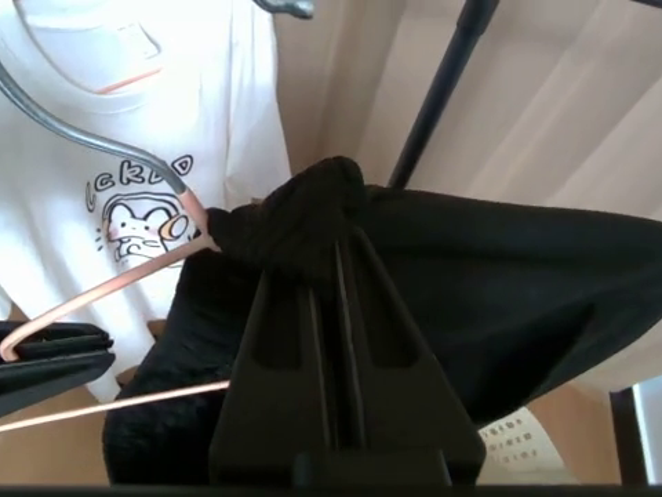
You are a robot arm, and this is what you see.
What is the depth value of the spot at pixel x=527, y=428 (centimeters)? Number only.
109.5

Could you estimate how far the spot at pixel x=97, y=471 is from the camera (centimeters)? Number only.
105.0

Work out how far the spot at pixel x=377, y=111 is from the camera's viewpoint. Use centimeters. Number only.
83.6

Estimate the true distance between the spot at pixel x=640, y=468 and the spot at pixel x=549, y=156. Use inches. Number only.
40.1

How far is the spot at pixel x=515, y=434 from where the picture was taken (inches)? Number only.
44.4

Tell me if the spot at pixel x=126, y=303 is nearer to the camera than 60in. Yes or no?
yes

